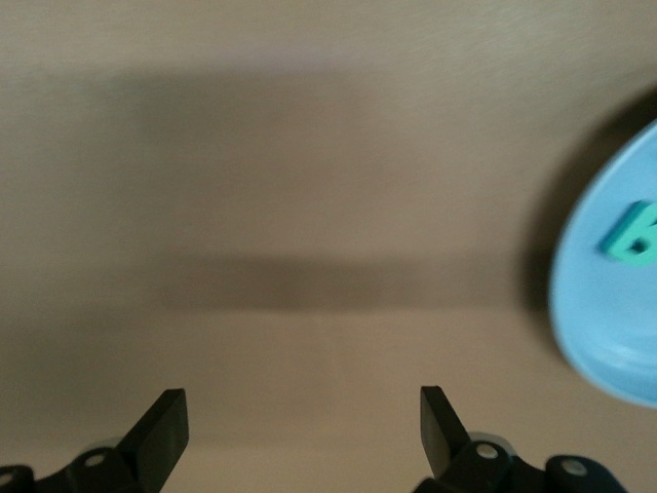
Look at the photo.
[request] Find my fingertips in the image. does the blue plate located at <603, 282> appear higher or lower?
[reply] Higher.
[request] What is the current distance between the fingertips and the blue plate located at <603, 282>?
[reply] Roughly 18.4 cm.
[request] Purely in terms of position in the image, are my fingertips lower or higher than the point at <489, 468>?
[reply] Higher.
